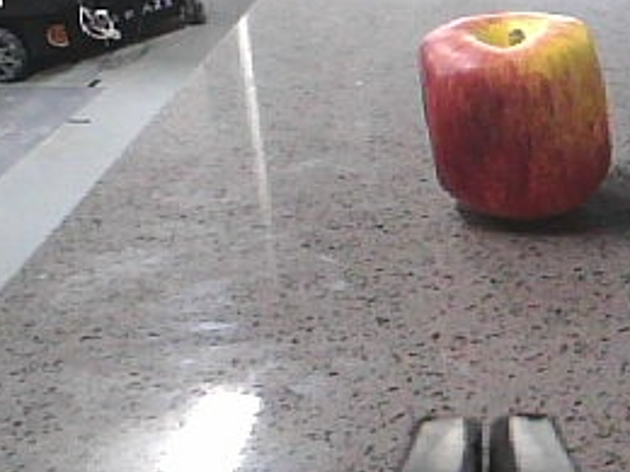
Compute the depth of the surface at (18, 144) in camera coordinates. Roughly 3043 mm
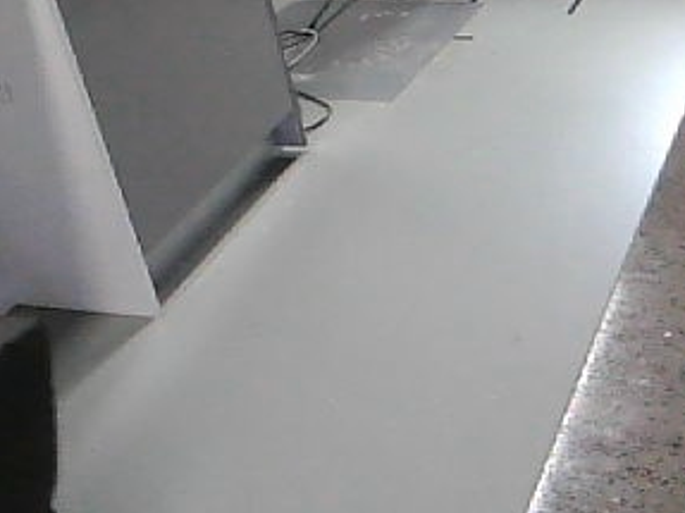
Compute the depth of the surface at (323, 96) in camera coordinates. Roughly 3015 mm
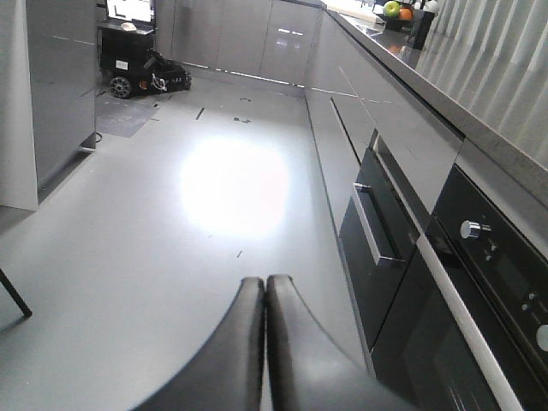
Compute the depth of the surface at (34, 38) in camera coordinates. Roughly 1479 mm
